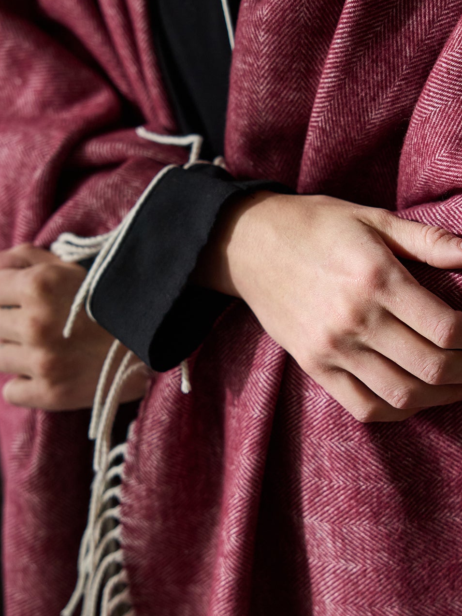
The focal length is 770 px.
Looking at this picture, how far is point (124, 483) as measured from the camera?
0.67 m

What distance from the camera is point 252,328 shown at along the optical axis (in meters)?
0.60

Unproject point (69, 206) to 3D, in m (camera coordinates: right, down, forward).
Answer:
(-0.14, -0.09, 0.67)

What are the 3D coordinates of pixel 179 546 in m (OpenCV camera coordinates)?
(-0.04, 0.21, 0.68)

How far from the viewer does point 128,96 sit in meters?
0.73

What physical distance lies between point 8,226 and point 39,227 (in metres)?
0.04

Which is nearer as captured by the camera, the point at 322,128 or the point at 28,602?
the point at 322,128

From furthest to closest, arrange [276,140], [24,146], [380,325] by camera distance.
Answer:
[24,146] > [276,140] > [380,325]

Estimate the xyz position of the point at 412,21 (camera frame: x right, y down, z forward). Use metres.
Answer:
(0.12, -0.19, 0.49)

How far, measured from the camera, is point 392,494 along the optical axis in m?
0.54

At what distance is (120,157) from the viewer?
0.67 meters

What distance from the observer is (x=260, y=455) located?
0.56 meters

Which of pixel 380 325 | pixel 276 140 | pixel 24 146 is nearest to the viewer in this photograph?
pixel 380 325

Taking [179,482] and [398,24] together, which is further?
[179,482]

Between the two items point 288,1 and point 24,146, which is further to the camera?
point 24,146

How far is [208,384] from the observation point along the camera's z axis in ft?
2.09

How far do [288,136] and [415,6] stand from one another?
0.13 m

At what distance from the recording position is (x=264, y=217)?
0.53 m

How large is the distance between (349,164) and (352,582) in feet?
0.99

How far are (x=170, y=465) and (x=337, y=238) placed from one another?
261 mm

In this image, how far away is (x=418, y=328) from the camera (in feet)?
1.54

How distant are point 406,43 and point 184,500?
41 centimetres

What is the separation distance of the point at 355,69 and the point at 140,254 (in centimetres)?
21
